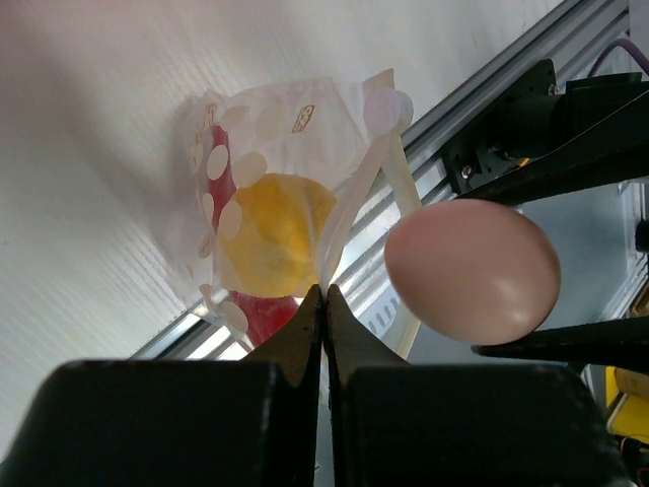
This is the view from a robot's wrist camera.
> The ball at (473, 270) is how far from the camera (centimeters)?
Depth: 11.9 centimeters.
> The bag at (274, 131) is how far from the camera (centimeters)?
Depth: 18.3 centimeters.
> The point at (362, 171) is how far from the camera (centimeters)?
Depth: 14.2 centimeters.
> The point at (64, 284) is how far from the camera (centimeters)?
Depth: 23.3 centimeters.
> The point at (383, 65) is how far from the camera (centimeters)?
Depth: 33.0 centimeters.
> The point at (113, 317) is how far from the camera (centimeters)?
Depth: 25.2 centimeters.
